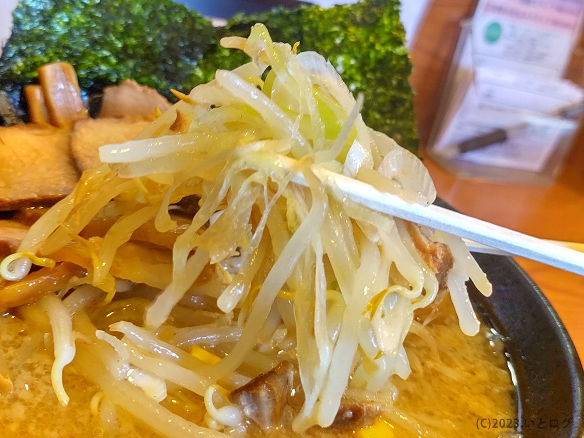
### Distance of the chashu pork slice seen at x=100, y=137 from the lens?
That's 31.7 centimetres.

